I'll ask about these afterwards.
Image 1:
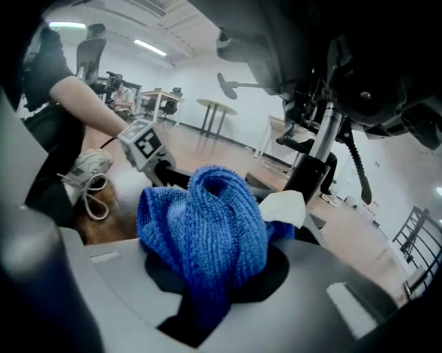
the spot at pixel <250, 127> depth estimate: 8.1 feet.
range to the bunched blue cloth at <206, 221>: 0.2 feet.
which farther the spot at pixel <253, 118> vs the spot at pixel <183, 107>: The spot at pixel <183, 107>.
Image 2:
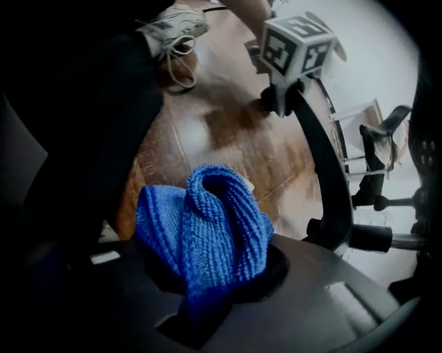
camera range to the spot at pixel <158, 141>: 0.5 feet.
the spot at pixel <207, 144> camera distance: 0.6 feet.
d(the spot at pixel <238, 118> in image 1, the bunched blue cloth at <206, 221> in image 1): 9.4 feet.
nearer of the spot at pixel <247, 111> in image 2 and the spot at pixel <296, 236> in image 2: The spot at pixel <247, 111> in image 2.
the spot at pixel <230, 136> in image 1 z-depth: 8.8 feet.
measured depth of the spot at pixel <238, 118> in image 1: 8.2 feet.
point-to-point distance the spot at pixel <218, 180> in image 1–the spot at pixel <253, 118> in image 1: 9.3 feet.
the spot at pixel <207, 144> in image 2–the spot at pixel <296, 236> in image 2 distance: 1.3 feet.
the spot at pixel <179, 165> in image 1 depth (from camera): 1.9 feet.
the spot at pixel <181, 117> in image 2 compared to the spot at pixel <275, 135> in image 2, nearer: The spot at pixel <181, 117> in image 2.
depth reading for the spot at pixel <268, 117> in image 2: 0.8 feet.
